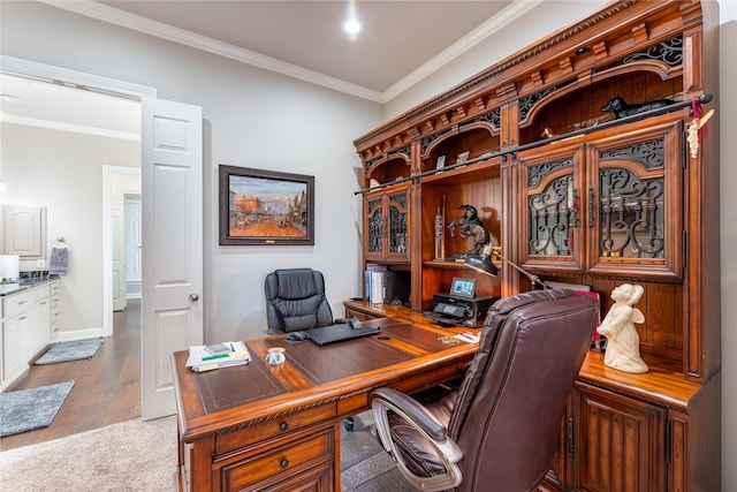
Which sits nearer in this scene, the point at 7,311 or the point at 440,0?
the point at 440,0

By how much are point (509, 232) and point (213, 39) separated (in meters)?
2.93

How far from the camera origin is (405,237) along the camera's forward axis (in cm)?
301

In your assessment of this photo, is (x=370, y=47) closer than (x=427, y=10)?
No

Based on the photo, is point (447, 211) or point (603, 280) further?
point (447, 211)

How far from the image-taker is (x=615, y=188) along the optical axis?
1668 millimetres

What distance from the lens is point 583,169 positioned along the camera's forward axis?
176 cm

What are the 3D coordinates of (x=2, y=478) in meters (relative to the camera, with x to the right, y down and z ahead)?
(-2.12, 1.35, 1.90)

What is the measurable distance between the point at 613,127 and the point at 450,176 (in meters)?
1.14

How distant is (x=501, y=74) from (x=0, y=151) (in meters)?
5.93

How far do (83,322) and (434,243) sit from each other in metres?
5.16

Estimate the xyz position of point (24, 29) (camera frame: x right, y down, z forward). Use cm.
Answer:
(-238, -150, 226)

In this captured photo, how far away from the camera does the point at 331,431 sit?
1.31m

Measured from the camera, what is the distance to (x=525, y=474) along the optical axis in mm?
1188

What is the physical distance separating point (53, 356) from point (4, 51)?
3359mm

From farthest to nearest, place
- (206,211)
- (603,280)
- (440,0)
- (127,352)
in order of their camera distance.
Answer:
1. (127,352)
2. (206,211)
3. (440,0)
4. (603,280)

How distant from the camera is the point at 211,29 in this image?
271 cm

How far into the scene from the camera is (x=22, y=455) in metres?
2.11

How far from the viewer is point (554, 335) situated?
1005 millimetres

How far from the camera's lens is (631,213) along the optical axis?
5.36 feet

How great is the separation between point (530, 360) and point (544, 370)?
10 centimetres

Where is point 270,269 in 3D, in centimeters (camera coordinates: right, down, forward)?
(-96, 23, 320)

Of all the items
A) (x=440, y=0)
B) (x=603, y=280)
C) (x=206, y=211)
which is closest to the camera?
(x=603, y=280)
